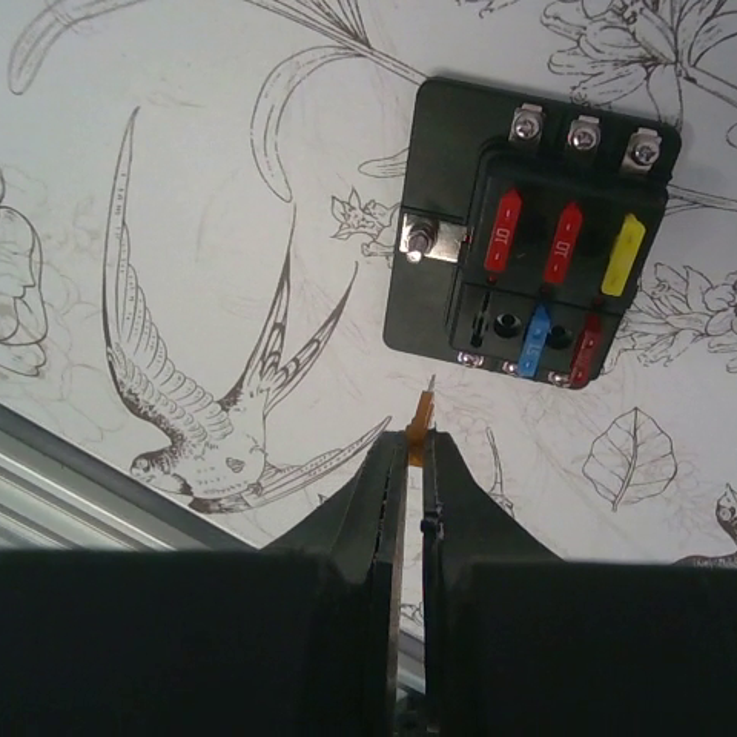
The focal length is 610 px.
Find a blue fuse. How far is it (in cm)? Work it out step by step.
Location: (541, 326)
Edge pixels: (523, 377), (544, 309)
Apparent span = sqrt((544 - 523)^2 + (377 - 309)^2) = 71 px
Actual span: about 2.0 cm
Distance from the camera = focal length * actual span / apparent span = 610 * 2.0 / 71 = 17.2 cm
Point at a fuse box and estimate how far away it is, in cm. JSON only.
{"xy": [533, 206], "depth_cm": 15.3}
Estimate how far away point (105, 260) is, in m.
0.209
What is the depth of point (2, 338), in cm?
23.8
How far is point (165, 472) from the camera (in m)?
0.268
